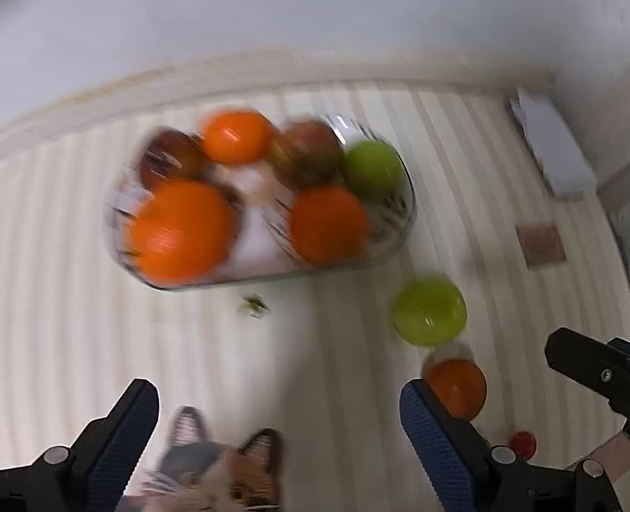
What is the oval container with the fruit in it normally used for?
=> Holding or serving food
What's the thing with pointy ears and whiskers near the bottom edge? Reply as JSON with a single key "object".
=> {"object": "cat figure"}
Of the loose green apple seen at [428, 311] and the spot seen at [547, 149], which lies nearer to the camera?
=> The nearer one is the loose green apple.
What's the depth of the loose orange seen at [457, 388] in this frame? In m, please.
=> 0.227 meters, roughly.
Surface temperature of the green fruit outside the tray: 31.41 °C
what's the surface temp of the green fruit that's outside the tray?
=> The green fruit outside the tray has a surface temperature of 31.41 °C.
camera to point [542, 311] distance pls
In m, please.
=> About 0.306 meters.
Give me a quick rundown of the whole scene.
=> A robot gripper is looking down at a striped, light-coloured surface with a tray of mixed fruit on it. A green fruit, an orange one and a small red one sit outside the tray, and a cat figure with pointed ears pokes in at the bottom. There's also a small brownish square and a pale flat item over on the right.
